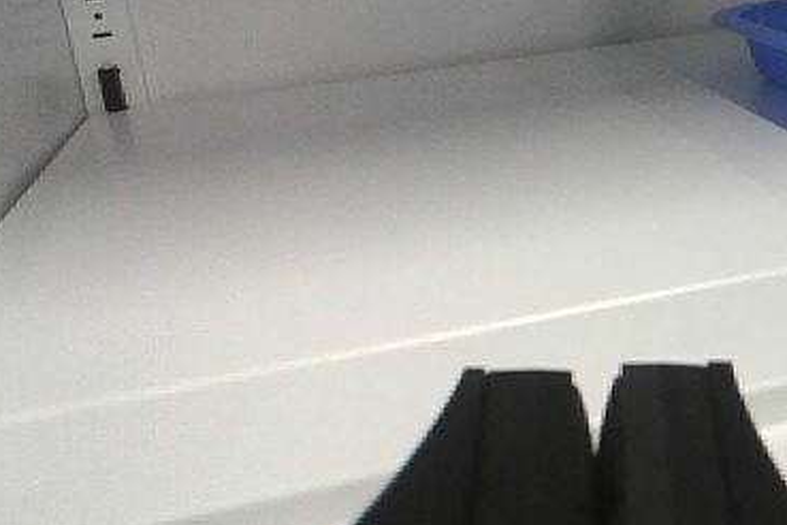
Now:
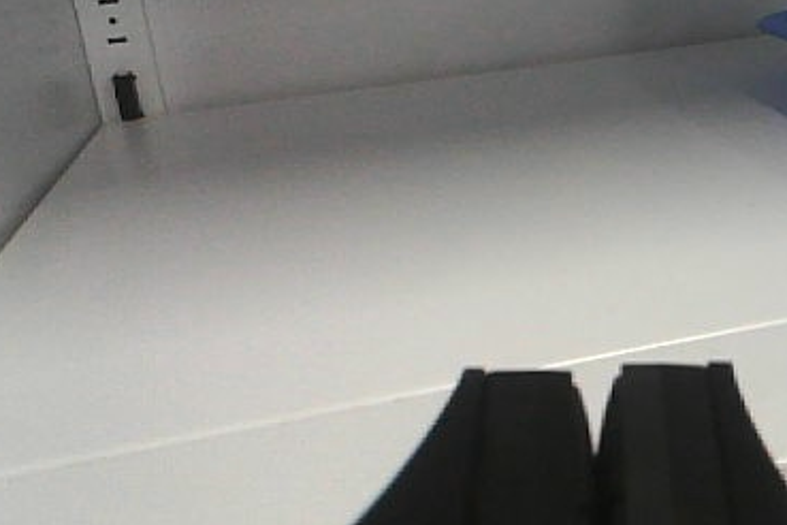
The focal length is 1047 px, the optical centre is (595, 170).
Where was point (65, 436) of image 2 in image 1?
[61, 386]
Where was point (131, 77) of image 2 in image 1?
[115, 71]
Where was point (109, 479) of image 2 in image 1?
[103, 421]
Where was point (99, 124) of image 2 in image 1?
[85, 115]
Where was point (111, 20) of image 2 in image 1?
[97, 15]
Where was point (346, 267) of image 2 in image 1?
[320, 242]
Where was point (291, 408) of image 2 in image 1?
[268, 361]
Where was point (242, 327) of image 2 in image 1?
[222, 294]
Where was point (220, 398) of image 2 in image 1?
[203, 353]
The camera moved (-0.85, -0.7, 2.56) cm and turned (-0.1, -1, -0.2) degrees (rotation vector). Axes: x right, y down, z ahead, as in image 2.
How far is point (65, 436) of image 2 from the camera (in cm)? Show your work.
Match in image 1: (61, 386)
Lens distortion: small
With the camera's turn undone = (61, 386) rotated by (0.1, 1, 0.2) degrees = (83, 380)
Disparity in y = 380 − 436 = -56 px
Pixels from centre = 380 − 170 = 210 px
Depth = (focal length × move down − pixels from centre × move ahead) / disparity = (1047 × (-0.7) − 210 × 2.56) / (-56) = (-732.9 − 537.6) / (-56) = -1270.5 / (-56) = 22.7 cm
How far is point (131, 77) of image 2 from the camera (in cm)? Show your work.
Match in image 1: (115, 71)
Lens distortion: small
With the camera's turn undone = (115, 71) rotated by (0.1, 1, 0.2) degrees = (137, 68)
Disparity in y = 68 − 77 = -9 px, too small to triangulate
Depth by eye ≈ 53.7 cm
